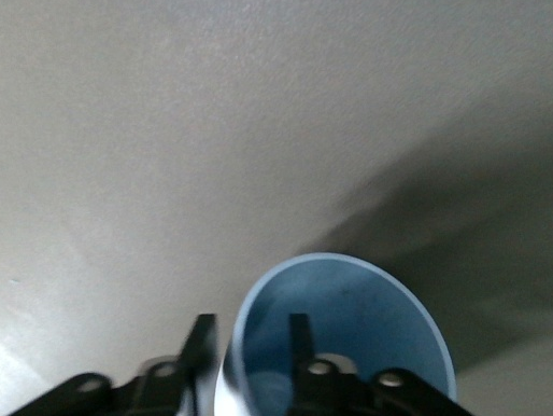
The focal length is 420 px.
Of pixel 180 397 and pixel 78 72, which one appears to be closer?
pixel 180 397

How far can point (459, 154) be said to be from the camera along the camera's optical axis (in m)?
0.131

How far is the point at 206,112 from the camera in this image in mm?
162

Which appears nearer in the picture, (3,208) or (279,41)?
(279,41)

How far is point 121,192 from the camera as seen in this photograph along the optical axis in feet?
0.689

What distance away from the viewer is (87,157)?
0.678 feet

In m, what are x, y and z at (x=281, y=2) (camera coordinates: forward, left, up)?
(0.127, -0.001, 0.064)

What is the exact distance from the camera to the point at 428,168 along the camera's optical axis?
0.451ft

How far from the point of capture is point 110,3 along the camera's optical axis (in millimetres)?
153

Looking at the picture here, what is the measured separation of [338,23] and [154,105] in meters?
0.084

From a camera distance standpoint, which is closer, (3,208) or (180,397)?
(180,397)

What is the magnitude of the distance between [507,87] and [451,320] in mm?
95

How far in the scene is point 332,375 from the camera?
0.117 meters

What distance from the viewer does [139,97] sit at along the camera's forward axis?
17.2cm

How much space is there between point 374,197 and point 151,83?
0.323 feet

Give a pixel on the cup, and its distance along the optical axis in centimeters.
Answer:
[363,313], 17.4 centimeters

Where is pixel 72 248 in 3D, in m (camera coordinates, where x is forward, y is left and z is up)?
(0.259, 0.127, -0.025)
